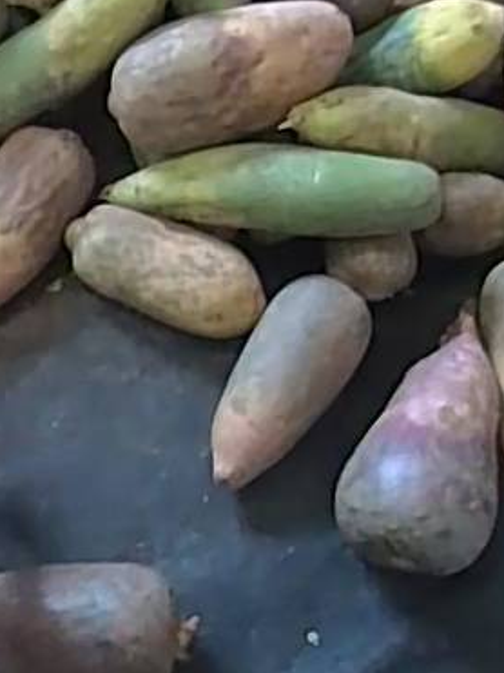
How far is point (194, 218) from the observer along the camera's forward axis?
0.68 meters

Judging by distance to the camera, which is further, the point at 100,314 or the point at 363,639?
the point at 100,314

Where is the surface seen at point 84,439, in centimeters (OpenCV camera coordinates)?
(-11.1, 6.8, 67.7)

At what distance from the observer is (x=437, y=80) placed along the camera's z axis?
70.0cm

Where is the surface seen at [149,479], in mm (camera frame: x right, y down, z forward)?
(-67, 92, 668)

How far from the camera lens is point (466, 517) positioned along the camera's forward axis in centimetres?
59.7

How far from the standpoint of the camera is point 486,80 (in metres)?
0.76

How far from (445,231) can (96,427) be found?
27.3 centimetres

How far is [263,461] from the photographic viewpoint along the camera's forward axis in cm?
63.8

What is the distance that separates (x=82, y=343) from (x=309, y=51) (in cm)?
24.9

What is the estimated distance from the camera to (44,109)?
0.68 metres

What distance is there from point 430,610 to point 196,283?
24.8cm

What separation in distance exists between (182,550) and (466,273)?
0.28m

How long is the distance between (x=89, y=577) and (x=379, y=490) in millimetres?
173

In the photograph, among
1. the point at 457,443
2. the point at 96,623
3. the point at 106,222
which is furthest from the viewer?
the point at 106,222

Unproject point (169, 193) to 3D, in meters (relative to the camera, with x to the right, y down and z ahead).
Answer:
(-0.055, -0.095, 0.669)

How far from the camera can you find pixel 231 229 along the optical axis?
0.69m

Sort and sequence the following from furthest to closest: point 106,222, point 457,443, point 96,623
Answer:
point 106,222
point 457,443
point 96,623

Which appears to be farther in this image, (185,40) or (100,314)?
(100,314)

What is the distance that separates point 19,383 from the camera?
683mm

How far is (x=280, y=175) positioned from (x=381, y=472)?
0.20m

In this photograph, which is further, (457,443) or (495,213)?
(495,213)

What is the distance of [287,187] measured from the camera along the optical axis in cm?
65.0
